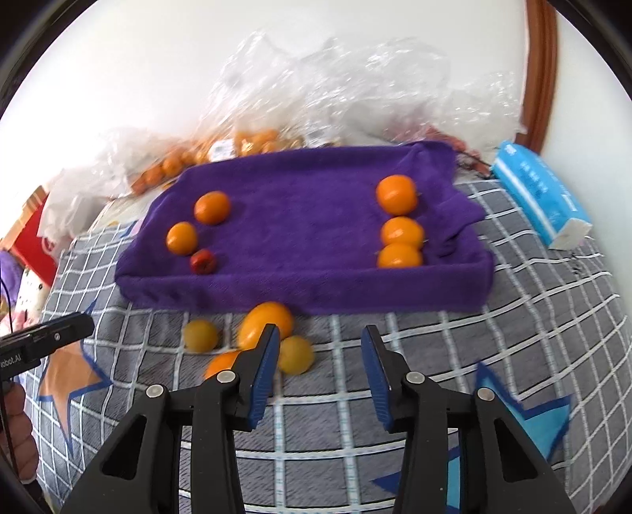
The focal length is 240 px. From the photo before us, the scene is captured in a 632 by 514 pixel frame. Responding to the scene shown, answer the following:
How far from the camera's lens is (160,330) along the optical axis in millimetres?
176

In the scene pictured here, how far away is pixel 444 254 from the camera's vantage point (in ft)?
0.644

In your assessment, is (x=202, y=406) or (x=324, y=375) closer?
(x=202, y=406)

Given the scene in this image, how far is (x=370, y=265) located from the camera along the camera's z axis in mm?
199

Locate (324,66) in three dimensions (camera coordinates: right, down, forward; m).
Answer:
(0.007, -0.314, 0.280)

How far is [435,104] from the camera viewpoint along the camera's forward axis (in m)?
0.315

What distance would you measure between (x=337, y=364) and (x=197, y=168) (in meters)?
0.305

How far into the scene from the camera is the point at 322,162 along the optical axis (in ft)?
0.957

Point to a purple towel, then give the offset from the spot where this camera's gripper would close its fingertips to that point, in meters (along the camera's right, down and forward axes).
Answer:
[300, 245], offset (-0.020, -0.058, 0.092)

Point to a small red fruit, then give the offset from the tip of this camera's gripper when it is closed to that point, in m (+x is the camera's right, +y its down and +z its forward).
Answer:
(202, 261), offset (-0.104, -0.043, 0.066)

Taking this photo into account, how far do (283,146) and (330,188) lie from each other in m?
0.117

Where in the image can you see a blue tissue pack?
(541, 194)

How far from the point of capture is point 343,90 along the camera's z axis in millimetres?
266

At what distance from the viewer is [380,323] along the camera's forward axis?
17.2 cm

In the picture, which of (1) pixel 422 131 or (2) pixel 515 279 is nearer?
(2) pixel 515 279

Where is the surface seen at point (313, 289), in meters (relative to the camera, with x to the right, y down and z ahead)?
(-0.005, 0.013, 0.163)

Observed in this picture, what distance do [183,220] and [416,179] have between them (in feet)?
0.912

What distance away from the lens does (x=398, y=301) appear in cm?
16.6

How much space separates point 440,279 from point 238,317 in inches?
6.05

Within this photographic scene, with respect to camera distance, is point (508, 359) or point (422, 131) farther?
point (422, 131)
